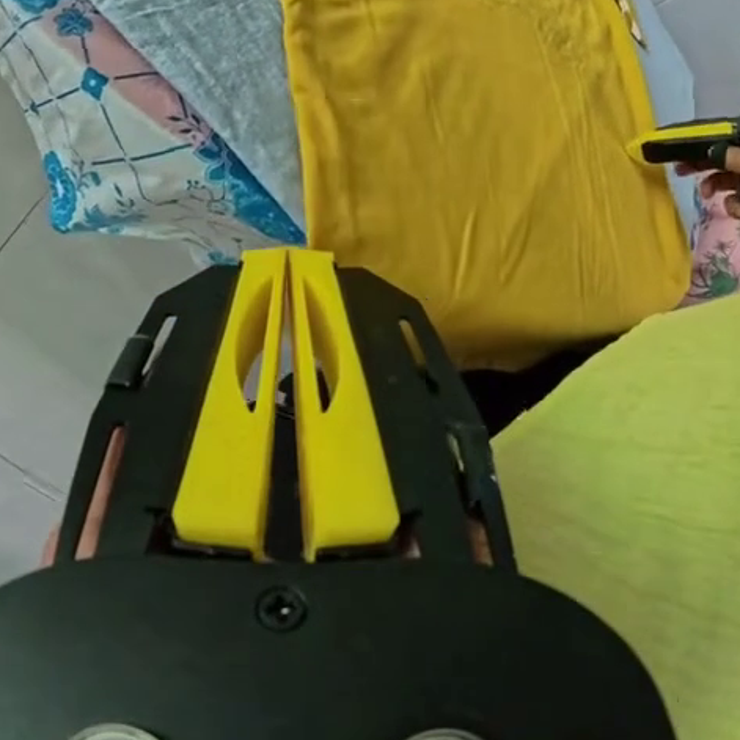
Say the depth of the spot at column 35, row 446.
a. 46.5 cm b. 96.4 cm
b

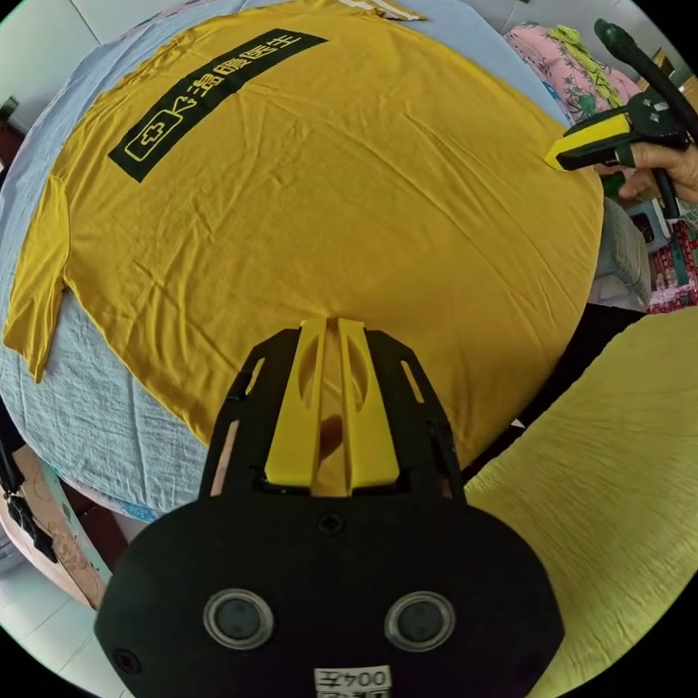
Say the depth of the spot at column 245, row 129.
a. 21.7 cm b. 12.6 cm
a

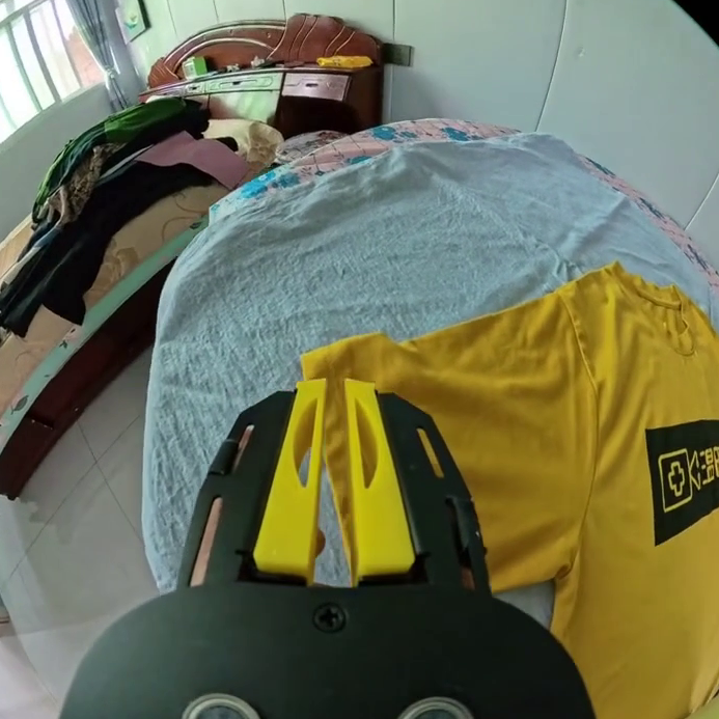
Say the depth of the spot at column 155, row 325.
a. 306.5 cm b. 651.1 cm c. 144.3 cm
c

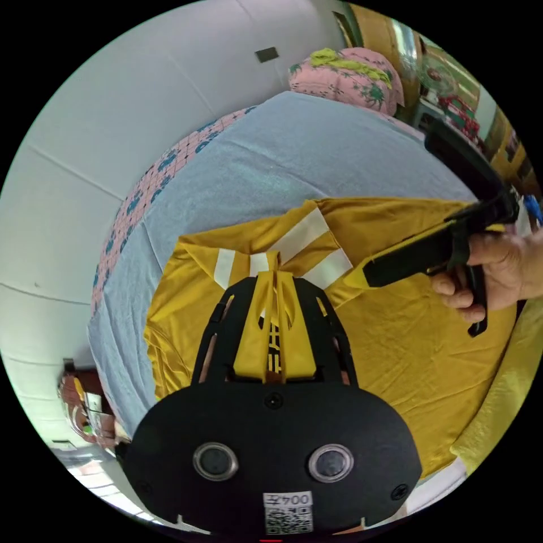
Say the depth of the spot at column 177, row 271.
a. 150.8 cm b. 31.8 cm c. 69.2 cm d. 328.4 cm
b

